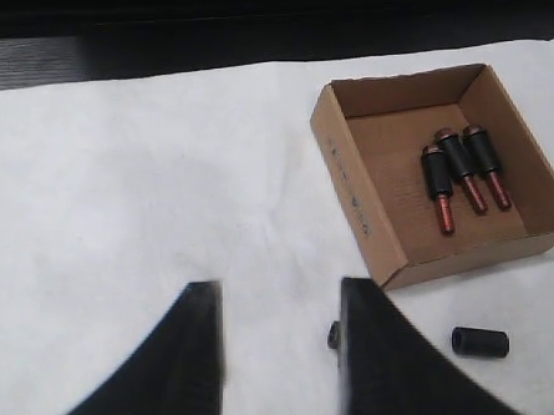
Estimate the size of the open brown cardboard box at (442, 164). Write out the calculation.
Actual size ≈ 15.8 cm
Opposite edges: (408, 75), (482, 267)
Size in pixels = √((482 − 408)² + (267 − 75)²) = 206 px
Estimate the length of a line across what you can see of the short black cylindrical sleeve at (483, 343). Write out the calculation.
Actual size ≈ 3.8 cm
Opposite edges: (450, 339), (508, 346)
Size in pixels = √((508 − 450)² + (346 − 339)²) = 58 px
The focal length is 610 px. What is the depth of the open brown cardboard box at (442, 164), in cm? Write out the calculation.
Distance from the camera = focal length × actual size ÷ size in pixels = 610 × 15.8 ÷ 206 = 46.8 cm
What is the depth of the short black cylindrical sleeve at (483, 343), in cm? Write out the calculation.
Distance from the camera = focal length × actual size ÷ size in pixels = 610 × 3.8 ÷ 58 = 40.0 cm
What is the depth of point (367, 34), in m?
0.58
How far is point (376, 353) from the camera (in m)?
0.09
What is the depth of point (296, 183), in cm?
47.0
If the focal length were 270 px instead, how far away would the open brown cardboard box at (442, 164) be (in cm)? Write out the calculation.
Distance from the camera = focal length × actual size ÷ size in pixels = 270 × 15.8 ÷ 206 = 20.7 cm
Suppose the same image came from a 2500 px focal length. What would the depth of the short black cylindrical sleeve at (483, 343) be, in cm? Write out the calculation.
Distance from the camera = focal length × actual size ÷ size in pixels = 2500 × 3.8 ÷ 58 = 163.8 cm
